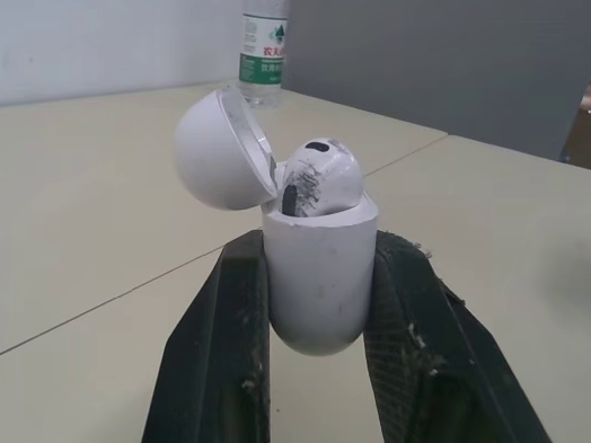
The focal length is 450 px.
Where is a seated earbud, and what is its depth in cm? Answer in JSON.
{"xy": [319, 176], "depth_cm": 7.2}
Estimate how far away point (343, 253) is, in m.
0.070
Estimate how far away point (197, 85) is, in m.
0.766
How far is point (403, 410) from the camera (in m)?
0.066
